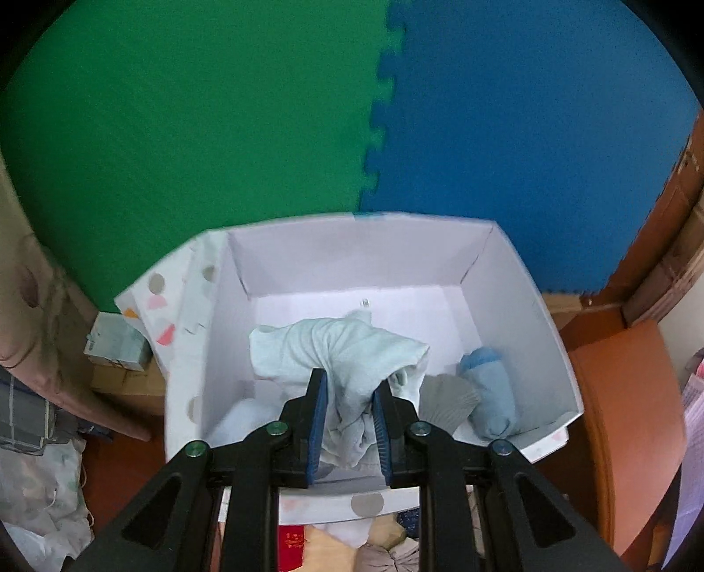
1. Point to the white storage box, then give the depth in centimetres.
352,259, 29.0 cm
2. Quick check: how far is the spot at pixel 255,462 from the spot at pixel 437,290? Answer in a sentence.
Measured point to point, the spot at pixel 255,462 and the spot at pixel 437,290 are 32.1 cm apart.
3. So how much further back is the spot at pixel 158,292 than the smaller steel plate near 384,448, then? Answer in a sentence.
This image doesn't seem to have a smaller steel plate in it.
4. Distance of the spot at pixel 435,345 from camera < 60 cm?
yes
